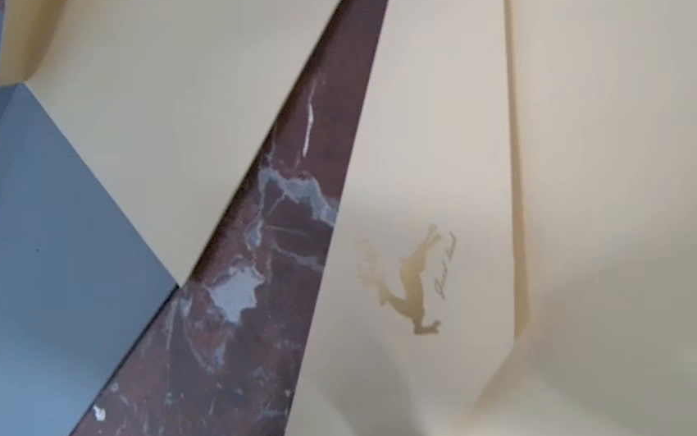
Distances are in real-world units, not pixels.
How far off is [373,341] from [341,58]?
7.1cm

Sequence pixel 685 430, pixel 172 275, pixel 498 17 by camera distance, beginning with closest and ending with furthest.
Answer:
pixel 685 430, pixel 498 17, pixel 172 275

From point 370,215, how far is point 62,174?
132 mm

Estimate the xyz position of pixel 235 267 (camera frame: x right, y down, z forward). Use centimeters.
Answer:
(-3.2, 1.3, 17.5)

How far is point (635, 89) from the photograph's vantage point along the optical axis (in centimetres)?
10.7

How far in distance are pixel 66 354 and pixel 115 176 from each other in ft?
0.217

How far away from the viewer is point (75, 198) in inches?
8.59

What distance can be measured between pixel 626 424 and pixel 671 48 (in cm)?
7.4

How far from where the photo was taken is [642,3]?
10.5 centimetres

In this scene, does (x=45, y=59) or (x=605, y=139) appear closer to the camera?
(x=605, y=139)

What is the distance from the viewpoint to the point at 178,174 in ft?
0.610

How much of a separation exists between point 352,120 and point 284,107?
0.078 feet

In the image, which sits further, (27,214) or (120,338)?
(27,214)

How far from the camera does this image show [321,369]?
0.157 m

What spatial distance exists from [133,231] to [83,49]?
0.065 m

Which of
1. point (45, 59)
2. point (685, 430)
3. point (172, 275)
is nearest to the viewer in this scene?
point (685, 430)

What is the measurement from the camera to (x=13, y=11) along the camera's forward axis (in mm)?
200

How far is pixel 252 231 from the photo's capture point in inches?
6.73

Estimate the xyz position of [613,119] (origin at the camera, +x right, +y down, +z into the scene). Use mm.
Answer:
(57, -20, 109)

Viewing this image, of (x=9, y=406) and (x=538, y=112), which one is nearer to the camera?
(x=538, y=112)

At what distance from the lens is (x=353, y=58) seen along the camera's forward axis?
0.149 meters

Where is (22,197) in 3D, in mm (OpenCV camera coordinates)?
(-121, -8, 237)

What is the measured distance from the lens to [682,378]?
0.103m
